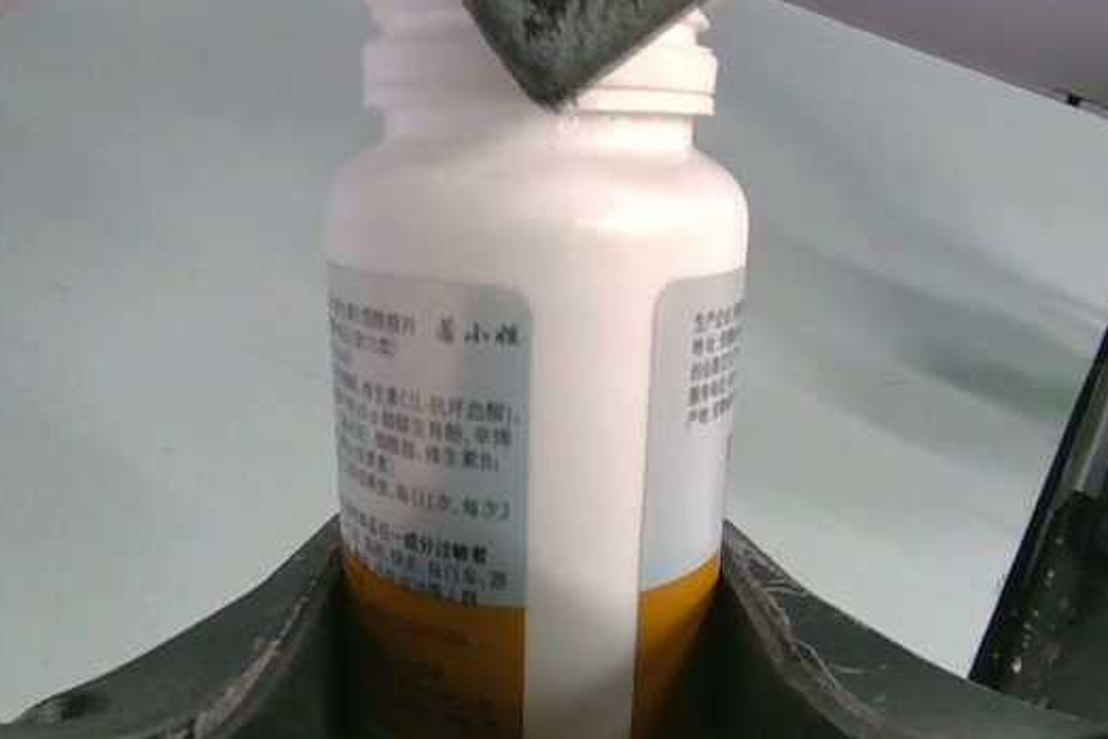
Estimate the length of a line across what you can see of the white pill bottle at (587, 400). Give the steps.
Actual size ≈ 4.7 cm
Endpoints: (332, 378), (733, 414)
Size in the image = √((733 - 332)² + (414 - 378)²) = 403 px
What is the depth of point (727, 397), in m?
0.109
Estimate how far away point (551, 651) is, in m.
0.102
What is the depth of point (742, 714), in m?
0.112
